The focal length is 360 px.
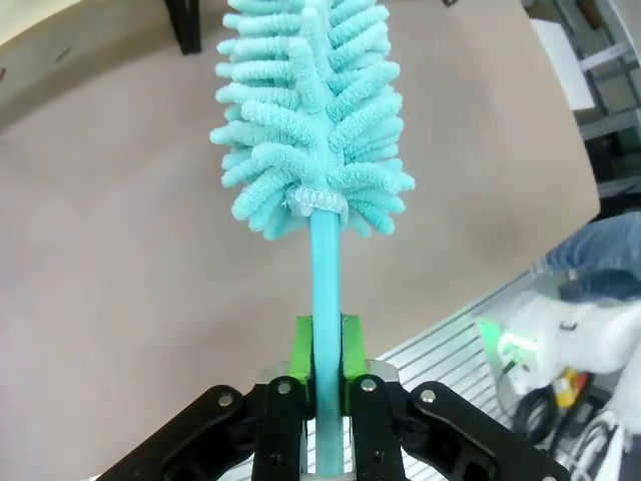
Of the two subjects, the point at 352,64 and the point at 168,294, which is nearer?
the point at 352,64

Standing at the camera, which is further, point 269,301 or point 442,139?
point 442,139

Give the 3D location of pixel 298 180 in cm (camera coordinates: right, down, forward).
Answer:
(-0.7, -2.1, 11.6)

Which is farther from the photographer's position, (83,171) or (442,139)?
(442,139)

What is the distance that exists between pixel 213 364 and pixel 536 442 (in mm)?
762

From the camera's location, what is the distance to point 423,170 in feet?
1.47

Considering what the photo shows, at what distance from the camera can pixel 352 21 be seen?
0.377ft

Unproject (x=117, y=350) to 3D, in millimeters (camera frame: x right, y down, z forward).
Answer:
(-228, 116, 350)

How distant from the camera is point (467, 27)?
47.3 centimetres

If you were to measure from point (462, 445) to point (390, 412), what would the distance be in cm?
2.4

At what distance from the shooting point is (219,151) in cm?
38.2

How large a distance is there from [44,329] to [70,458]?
174mm

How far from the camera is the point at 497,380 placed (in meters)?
0.64

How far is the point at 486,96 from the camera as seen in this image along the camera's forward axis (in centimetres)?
47.8

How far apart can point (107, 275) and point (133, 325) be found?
0.06 m

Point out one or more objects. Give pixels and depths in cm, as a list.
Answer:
- teal fluffy duster [305,109]: 11.2 cm

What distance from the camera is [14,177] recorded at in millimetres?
315

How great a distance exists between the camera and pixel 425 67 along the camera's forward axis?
45.0 centimetres
